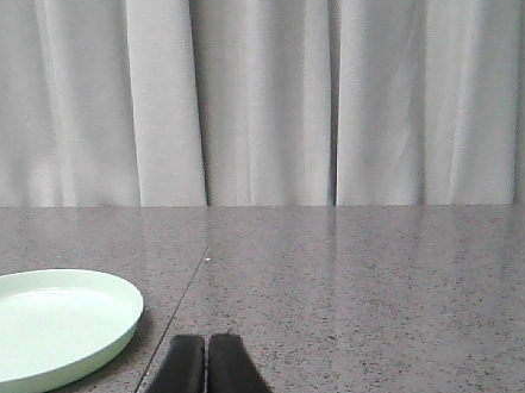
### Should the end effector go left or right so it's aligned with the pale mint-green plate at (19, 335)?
Left

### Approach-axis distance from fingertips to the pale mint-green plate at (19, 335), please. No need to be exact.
About 0.29 m

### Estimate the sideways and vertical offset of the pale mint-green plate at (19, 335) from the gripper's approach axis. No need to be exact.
Left: 0.14 m; down: 0.17 m

